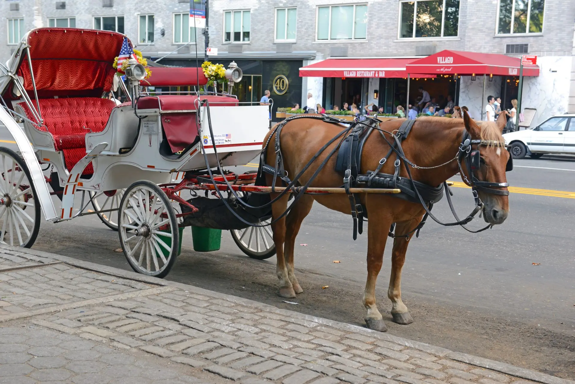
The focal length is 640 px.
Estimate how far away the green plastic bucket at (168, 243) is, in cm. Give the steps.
Edge pixels: (167, 229), (167, 257)
Actual size ≈ 30.7 cm
Size in pixels = 257 − 229 = 28 px
Depth = focal length × actual size ÷ size in pixels = 640 × 30.7 ÷ 28 = 701.7 cm
